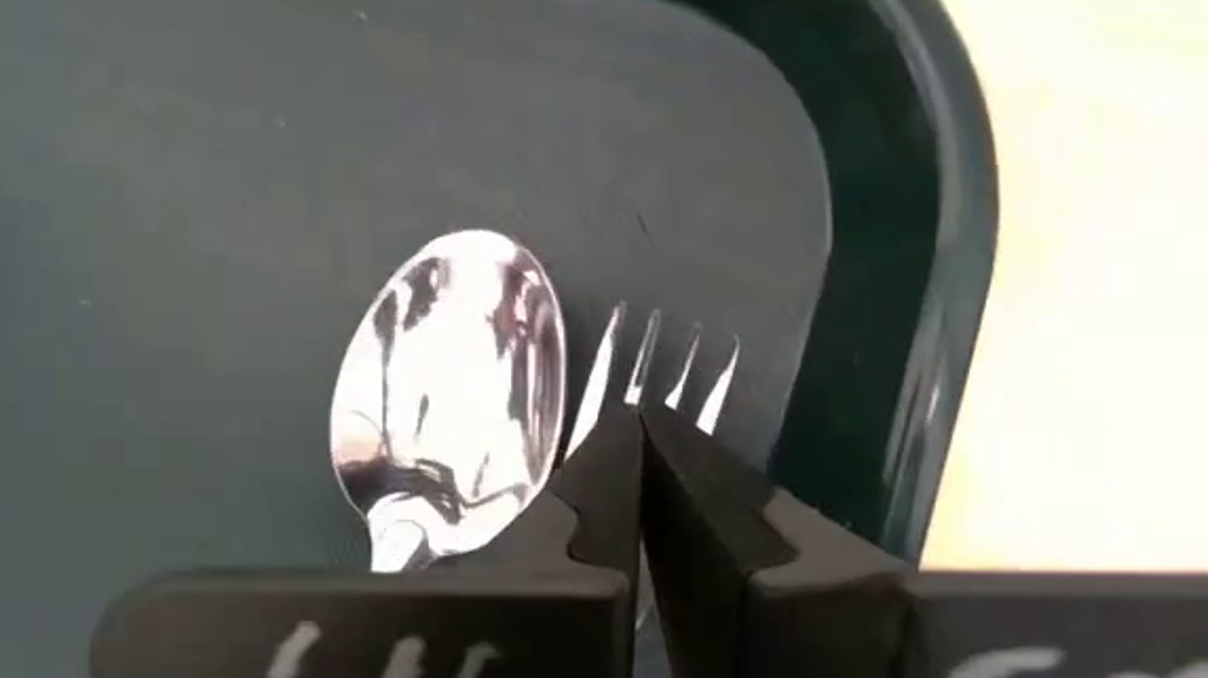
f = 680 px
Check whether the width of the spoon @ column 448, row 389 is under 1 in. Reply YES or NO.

NO

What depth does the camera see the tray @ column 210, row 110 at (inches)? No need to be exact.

5

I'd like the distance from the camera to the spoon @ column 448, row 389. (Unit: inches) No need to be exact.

5

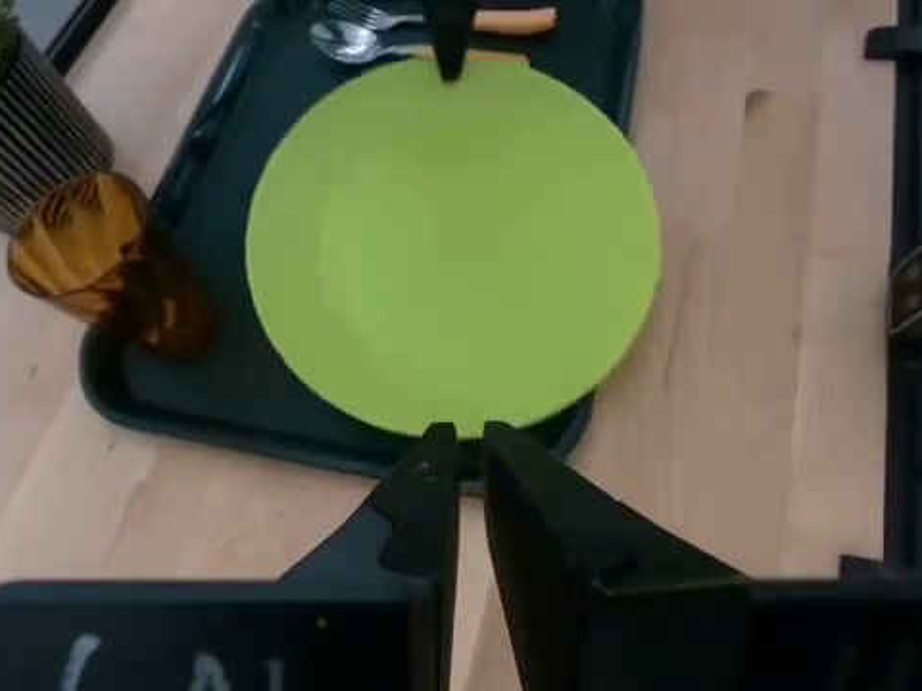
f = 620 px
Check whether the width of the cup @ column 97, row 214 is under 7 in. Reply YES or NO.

YES

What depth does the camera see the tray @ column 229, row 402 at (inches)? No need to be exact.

17

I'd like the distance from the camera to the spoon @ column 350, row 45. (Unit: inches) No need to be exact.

22

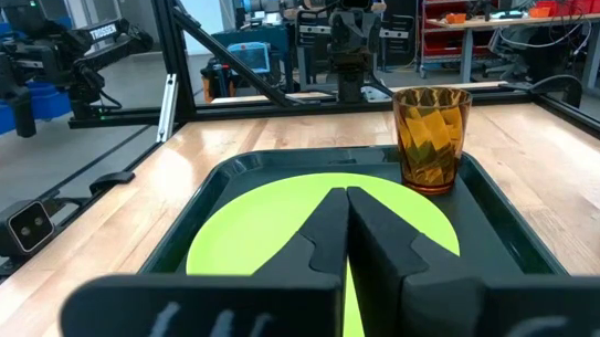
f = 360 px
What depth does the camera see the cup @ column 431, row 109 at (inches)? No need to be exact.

15

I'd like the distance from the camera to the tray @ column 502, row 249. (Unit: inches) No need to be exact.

13

